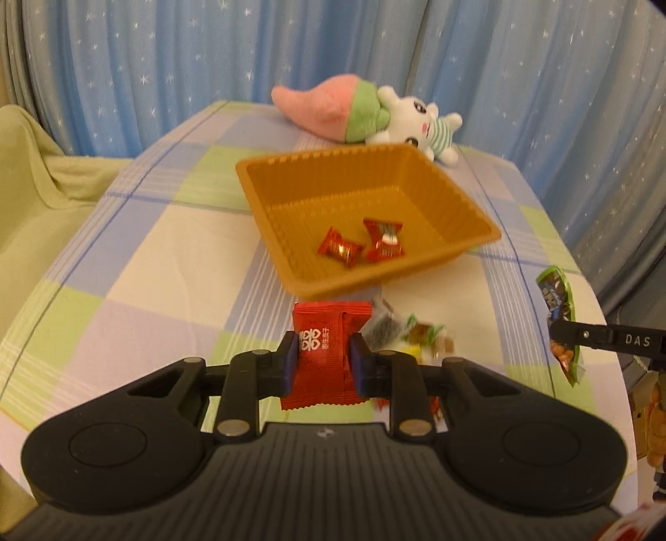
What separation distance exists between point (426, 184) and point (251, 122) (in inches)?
15.82

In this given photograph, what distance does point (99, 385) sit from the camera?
0.215 metres

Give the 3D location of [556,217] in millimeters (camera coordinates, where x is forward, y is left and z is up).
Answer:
(813, -771, 155)

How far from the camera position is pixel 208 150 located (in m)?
0.503

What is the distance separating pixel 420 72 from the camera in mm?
626

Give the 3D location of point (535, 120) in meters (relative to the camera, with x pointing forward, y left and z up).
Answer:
(0.680, -0.617, 0.419)

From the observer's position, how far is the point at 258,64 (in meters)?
0.669

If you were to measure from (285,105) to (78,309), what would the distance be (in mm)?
528

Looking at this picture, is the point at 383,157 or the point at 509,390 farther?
the point at 383,157

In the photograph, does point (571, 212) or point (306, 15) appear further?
point (571, 212)

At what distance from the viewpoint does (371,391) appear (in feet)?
0.320

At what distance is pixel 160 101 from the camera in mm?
750

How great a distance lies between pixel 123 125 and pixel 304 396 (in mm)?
1141

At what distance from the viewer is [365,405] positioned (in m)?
0.242

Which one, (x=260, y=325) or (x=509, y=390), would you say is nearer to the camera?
(x=509, y=390)

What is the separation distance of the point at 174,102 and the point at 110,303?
0.755 m

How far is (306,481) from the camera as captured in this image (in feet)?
0.148
